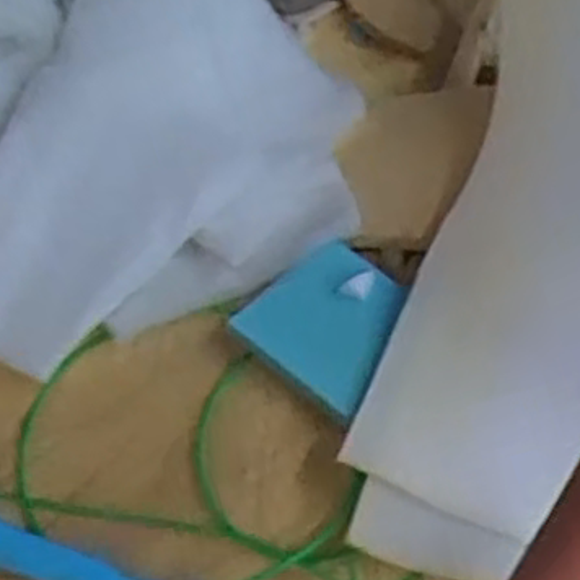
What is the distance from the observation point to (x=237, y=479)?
135.2cm

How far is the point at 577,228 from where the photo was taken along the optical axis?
1.34m

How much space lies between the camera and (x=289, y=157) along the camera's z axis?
65.14 inches

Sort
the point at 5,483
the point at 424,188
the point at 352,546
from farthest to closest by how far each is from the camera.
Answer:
the point at 424,188, the point at 5,483, the point at 352,546

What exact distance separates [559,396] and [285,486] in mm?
368

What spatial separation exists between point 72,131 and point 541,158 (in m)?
0.66

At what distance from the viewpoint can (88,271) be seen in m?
1.65

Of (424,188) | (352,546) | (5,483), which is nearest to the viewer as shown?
(352,546)

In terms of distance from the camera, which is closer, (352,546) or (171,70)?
(352,546)

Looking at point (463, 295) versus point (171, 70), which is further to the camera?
point (171, 70)

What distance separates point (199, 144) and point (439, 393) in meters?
0.53

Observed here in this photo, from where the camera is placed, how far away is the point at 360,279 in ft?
4.86

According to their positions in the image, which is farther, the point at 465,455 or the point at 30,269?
the point at 30,269

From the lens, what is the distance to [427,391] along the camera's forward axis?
4.462 ft

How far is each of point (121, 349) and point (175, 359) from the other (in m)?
0.08

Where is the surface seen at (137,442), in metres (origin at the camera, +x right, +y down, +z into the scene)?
(-0.212, 0.212, 1.458)

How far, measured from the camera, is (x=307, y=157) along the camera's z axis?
5.468ft

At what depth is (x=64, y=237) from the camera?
1.61m

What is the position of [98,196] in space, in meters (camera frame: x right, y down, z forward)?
(-0.289, -0.140, 1.601)

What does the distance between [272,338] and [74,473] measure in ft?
1.10

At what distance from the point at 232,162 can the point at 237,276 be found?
20.3 cm

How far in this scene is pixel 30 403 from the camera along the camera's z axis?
1406 mm

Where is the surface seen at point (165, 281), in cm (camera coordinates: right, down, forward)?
(-17.6, -1.2, 149.4)
